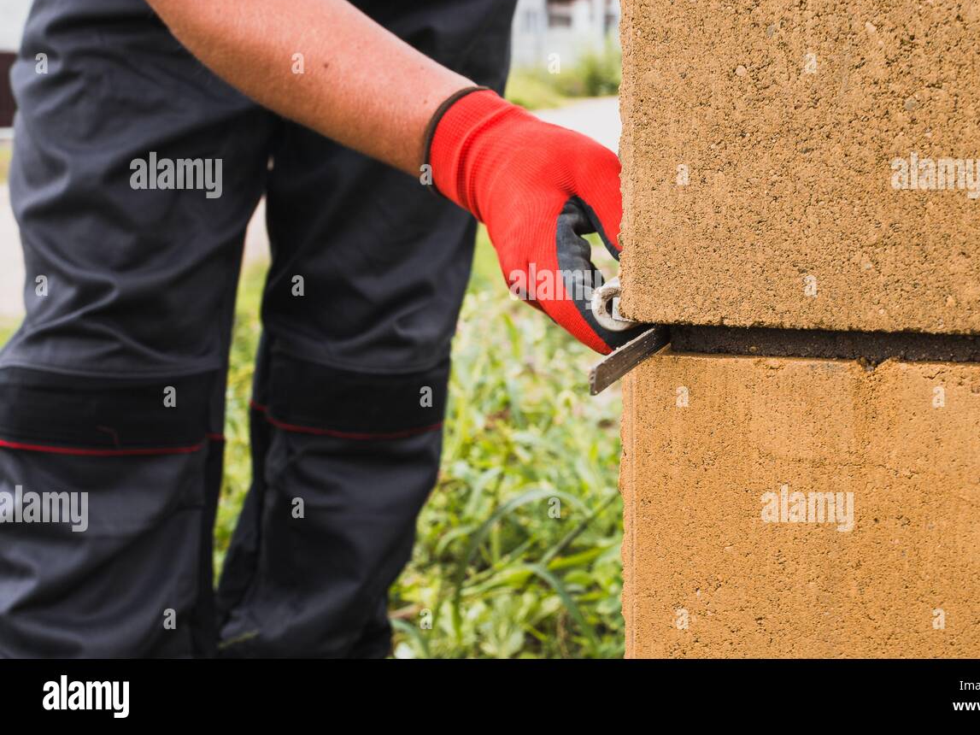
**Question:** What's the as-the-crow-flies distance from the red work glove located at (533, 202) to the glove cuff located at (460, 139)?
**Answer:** Roughly 6.8 cm.

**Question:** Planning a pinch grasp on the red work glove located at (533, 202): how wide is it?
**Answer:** Roughly 8.9 cm.

